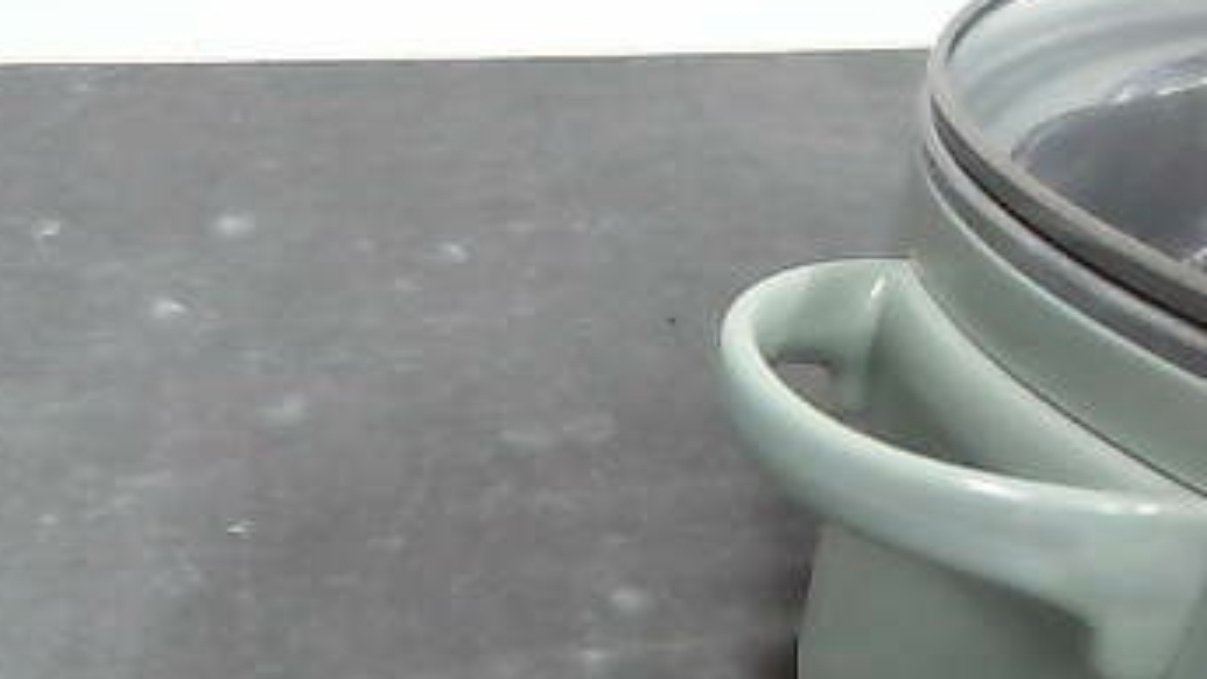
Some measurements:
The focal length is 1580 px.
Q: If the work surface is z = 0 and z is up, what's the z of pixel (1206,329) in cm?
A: ~13.6cm
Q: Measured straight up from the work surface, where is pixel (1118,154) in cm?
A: ~11.4cm
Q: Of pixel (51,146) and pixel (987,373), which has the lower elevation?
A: pixel (51,146)
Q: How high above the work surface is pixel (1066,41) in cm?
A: ~13.4cm
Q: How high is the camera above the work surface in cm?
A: ~21.0cm
